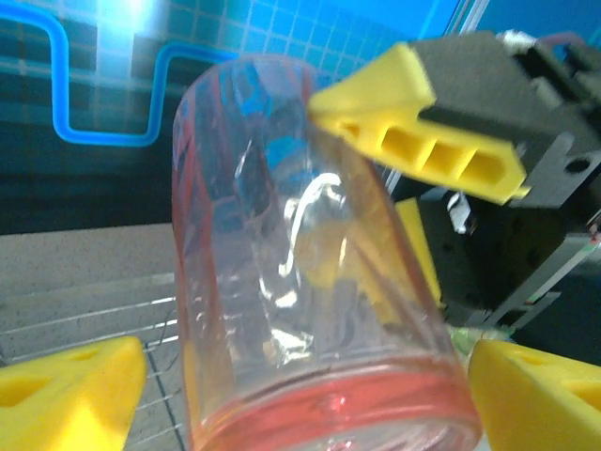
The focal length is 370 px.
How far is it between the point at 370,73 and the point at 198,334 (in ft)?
0.284

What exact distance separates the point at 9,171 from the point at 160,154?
0.188 metres

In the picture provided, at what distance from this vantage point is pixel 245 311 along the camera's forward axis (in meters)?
0.083

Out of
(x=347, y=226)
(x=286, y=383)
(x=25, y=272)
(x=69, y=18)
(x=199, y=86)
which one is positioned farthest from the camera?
(x=25, y=272)

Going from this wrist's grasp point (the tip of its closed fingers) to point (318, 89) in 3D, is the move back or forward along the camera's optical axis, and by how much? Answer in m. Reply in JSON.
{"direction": "forward", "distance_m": 0.032}

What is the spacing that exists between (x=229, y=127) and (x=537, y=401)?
0.339 ft

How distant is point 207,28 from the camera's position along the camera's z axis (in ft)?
1.611

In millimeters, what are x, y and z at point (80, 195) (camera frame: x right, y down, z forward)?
(-320, -42, 527)

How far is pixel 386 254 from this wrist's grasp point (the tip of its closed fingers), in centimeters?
3.4

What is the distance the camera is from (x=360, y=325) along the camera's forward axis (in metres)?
0.080

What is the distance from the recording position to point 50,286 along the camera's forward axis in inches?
17.95

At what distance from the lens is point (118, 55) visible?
45.4 centimetres

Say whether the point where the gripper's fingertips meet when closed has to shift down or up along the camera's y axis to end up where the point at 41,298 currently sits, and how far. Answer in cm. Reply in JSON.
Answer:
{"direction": "down", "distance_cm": 5.4}

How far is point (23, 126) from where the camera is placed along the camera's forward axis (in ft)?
1.451

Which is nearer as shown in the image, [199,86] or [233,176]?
[233,176]

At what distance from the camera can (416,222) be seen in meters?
0.155

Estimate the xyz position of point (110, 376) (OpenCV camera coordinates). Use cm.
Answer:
(-4.1, 3.3, 7.8)

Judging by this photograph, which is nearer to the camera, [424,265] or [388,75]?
[388,75]

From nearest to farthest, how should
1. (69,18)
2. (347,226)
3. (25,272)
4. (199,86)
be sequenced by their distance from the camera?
(347,226) < (199,86) < (69,18) < (25,272)

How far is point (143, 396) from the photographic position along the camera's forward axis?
381 millimetres

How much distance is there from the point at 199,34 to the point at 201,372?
51.5 cm

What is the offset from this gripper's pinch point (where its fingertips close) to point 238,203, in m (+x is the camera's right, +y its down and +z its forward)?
(-0.018, -0.040, 0.006)

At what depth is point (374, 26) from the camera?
2.067ft

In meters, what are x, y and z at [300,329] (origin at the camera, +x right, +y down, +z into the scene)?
(0.000, 0.022, 0.079)

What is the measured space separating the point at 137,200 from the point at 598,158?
1.942 feet

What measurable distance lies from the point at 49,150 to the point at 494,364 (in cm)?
55.3

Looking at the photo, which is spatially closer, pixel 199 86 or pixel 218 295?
pixel 218 295
